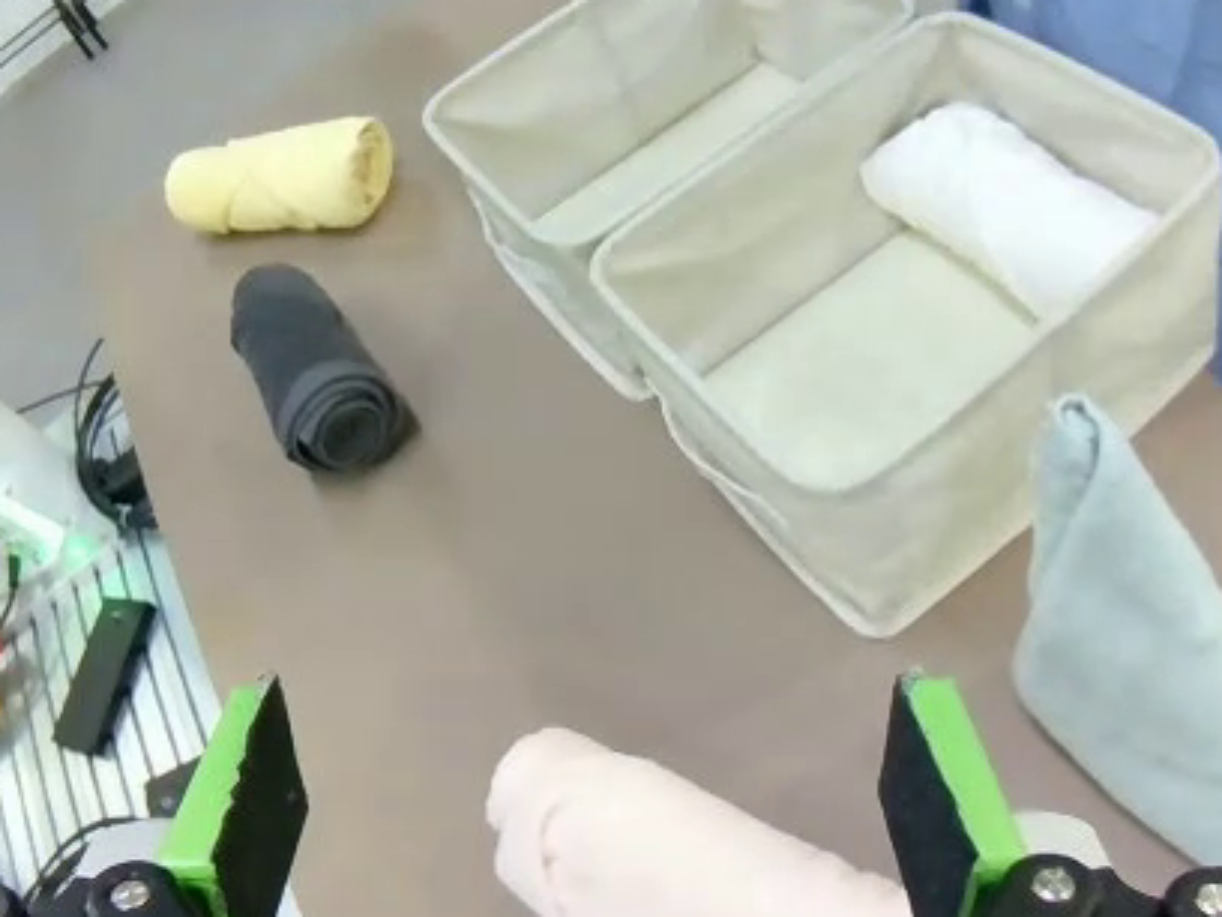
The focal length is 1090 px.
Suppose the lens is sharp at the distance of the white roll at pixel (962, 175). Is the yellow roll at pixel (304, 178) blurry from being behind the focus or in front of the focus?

behind the focus

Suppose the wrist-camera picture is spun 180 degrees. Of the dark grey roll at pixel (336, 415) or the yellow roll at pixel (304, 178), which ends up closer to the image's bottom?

the yellow roll

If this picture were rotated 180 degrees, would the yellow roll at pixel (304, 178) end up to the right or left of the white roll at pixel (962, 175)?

right

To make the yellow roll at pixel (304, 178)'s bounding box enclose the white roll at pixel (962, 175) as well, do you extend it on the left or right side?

right

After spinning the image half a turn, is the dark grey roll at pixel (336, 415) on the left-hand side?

no

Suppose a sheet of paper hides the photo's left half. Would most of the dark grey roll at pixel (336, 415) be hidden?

yes

